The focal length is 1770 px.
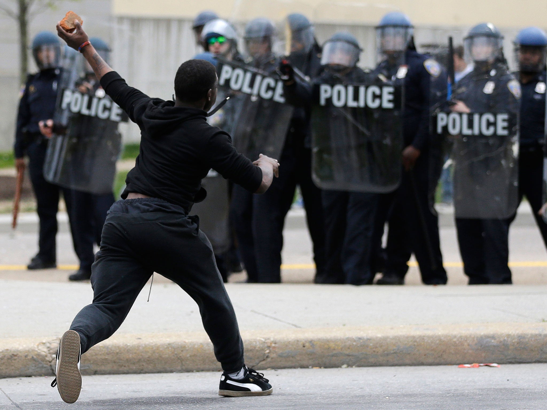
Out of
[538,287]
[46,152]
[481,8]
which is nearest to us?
[538,287]

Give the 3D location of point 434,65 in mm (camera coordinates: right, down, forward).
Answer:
(1233, -1064, 13531)

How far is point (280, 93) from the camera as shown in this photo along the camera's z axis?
13227mm

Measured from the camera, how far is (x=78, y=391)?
263 inches

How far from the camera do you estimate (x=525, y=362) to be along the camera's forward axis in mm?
9461

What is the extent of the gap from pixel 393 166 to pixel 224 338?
5.78 meters

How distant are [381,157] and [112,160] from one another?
8.36 ft

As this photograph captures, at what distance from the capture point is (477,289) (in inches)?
493

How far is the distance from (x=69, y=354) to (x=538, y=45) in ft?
24.4

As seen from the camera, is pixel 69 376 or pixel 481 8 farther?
pixel 481 8

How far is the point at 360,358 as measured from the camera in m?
9.20

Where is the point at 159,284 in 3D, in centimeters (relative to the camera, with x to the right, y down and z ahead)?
(-87, 61, 1362)

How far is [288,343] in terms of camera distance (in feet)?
29.8

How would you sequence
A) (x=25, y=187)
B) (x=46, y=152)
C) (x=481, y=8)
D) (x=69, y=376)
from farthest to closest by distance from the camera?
(x=481, y=8) > (x=25, y=187) > (x=46, y=152) > (x=69, y=376)

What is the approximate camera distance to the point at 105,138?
1454 cm

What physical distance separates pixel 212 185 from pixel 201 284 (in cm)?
641

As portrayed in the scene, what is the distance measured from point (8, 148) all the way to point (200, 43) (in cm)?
2636

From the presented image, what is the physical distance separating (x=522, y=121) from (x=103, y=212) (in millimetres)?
3505

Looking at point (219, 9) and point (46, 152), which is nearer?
point (46, 152)

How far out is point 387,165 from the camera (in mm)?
13172

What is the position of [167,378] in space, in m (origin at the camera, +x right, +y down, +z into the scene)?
(-0.52, 0.85, 8.70)

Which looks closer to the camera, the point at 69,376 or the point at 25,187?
the point at 69,376

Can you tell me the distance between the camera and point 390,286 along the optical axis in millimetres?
12844
